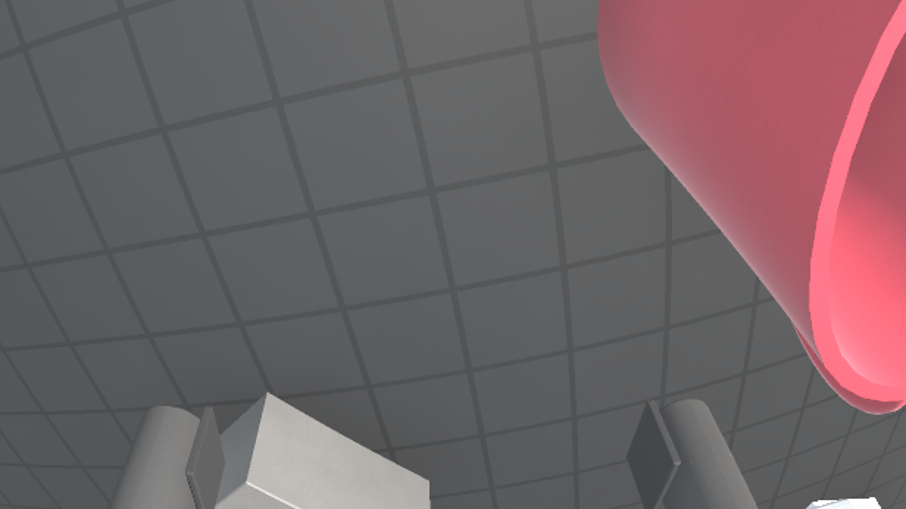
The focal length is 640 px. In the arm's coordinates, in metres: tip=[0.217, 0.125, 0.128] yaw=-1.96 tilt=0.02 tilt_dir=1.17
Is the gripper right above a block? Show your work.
Block: pixel (309, 471)
Spot straight below the gripper: (422, 244)
Gap right in the image: about -0.033 m
Gap up in the image: about -0.072 m
Image right, in the arm's axes = (cos(yaw), sin(yaw)) = (cos(-1.96), sin(-1.96)) = (-0.379, -0.925)
Image up, in the arm's axes = (-sin(yaw), cos(yaw)) = (0.925, -0.379)
Move = gap right * image right + gap up * image up = -0.033 * (-0.379, -0.925) + (-0.072) * (0.925, -0.379) = (-0.054, 0.058) m
New position = tip + move = (0.217, 0.125) + (-0.054, 0.058) = (0.163, 0.183) m
Length of the move = sqrt((-0.054)^2 + 0.058^2) = 0.079 m
Lined up (within 0.02 m)? 0.079 >= 0.02, so no
